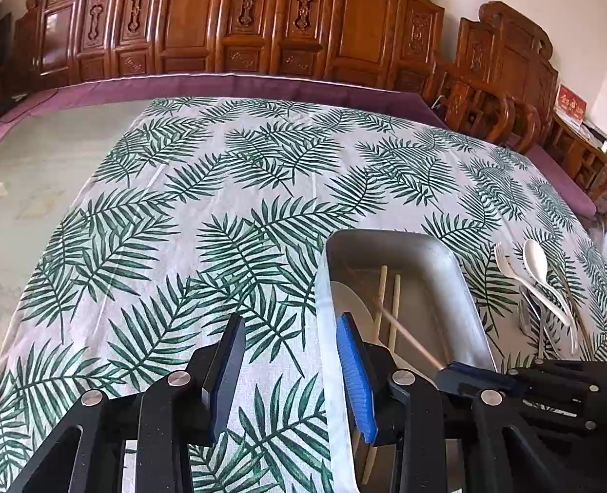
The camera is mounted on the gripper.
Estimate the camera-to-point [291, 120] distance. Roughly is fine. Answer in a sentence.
The distance between the lens and point [291, 120] is 492 mm.
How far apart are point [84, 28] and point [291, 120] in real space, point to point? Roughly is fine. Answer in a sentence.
A straight line from point [84, 28] to point [291, 120] would be 1240 mm long.
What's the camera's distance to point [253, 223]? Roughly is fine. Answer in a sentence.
Measured from the camera, point [253, 223] is 308 mm away.
